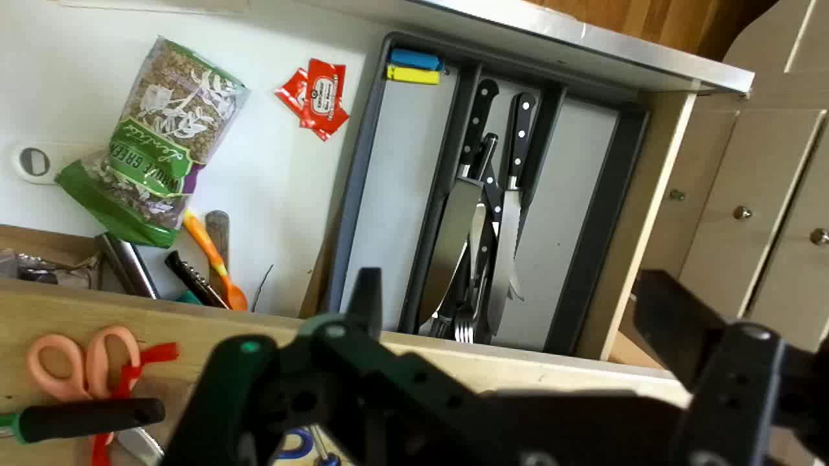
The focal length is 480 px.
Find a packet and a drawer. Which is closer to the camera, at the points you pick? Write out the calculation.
Packet: at (156, 145), depth ≈ 49.5 cm
Drawer: at (285, 200), depth ≈ 57.7 cm
Depths: 49.5 < 57.7
Closer to the camera: packet
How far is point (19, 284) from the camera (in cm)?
39.6
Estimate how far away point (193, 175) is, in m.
0.52
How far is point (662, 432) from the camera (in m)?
0.09
